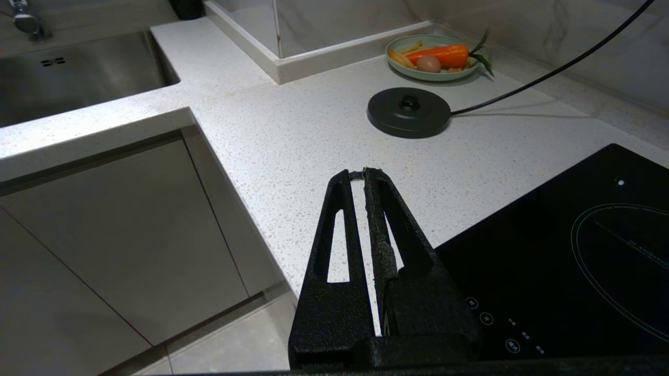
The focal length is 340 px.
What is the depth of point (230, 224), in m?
0.881
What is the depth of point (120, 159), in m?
0.626
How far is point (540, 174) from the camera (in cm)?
47.6
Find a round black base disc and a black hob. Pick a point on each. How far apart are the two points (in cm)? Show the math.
Round black base disc: pixel (407, 110), depth ≈ 56.4 cm
Black hob: pixel (558, 264), depth ≈ 36.7 cm
Offset in the image plane ≈ 24.9 cm
Depth offset = 56.4 − 36.7 = 19.7 cm
Total distance = √(offset in the image plane² + depth offset²) = √(24.9² + 19.7²) = 31.8 cm
